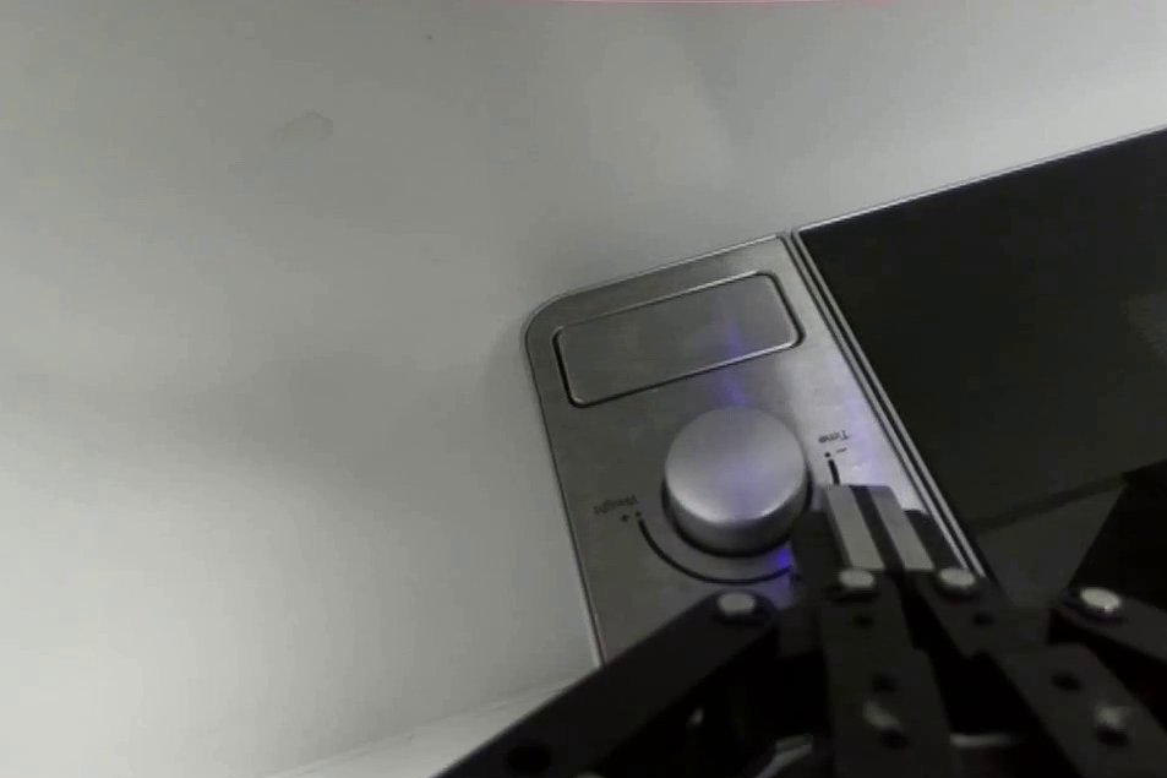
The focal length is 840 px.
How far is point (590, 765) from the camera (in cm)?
9.0
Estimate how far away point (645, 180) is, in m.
0.216
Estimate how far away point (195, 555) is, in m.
0.283
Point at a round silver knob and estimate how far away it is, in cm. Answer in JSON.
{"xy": [736, 478], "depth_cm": 17.4}
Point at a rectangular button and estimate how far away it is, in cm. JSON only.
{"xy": [677, 341], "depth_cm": 21.1}
